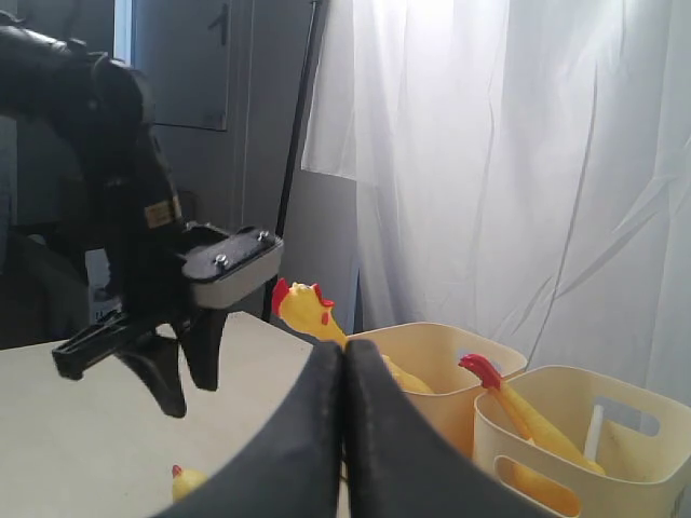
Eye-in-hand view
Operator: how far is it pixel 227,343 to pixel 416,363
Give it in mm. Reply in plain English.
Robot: The vector from pixel 227,343 to pixel 416,363 has a length of 403 millimeters.
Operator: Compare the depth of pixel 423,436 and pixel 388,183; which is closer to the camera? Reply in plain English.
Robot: Of pixel 423,436 and pixel 388,183, nearest the camera position is pixel 423,436.
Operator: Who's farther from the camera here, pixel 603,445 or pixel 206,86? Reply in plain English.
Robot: Between pixel 206,86 and pixel 603,445, the one that lies farther from the camera is pixel 206,86.
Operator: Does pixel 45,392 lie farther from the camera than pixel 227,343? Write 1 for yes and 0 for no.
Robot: 0
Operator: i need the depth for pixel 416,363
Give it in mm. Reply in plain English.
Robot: The distance between the camera and pixel 416,363 comes out to 765 millimeters.
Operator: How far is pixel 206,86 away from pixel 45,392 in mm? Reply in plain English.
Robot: As the crow flies, pixel 206,86 to pixel 45,392 is 1441 millimeters.
